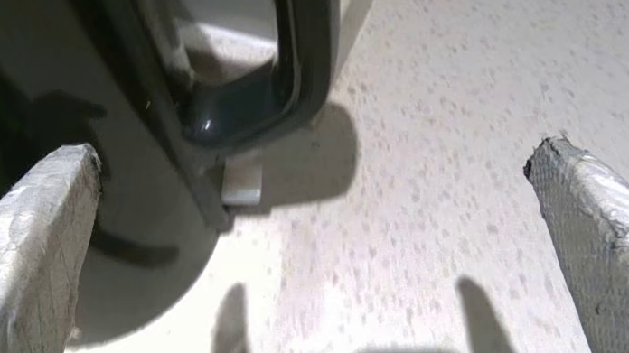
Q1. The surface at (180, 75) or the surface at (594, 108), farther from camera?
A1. the surface at (594, 108)

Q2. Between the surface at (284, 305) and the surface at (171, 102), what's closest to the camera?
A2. the surface at (171, 102)

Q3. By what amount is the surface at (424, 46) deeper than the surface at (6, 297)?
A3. 10.4 inches

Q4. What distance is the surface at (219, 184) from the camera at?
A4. 10.4 inches

